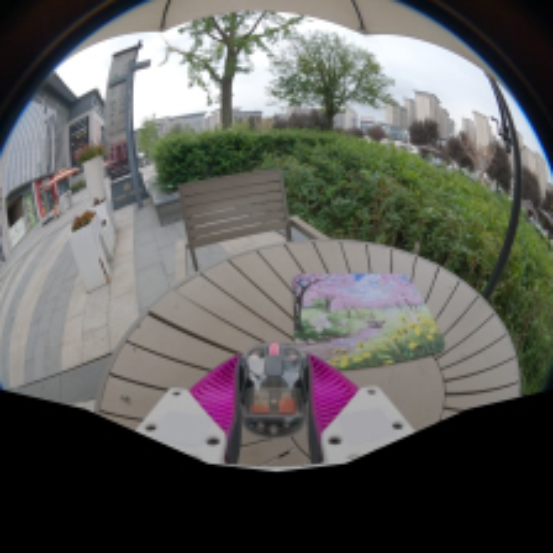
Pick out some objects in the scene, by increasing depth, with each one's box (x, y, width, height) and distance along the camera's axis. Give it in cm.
colorful floral placemat: [294, 274, 150, 96]; 34.1 cm
brown wooden chair: [178, 170, 148, 102]; 91.2 cm
white planter: [91, 202, 25, 57]; 212.9 cm
green tree: [138, 116, 20, 42]; 353.2 cm

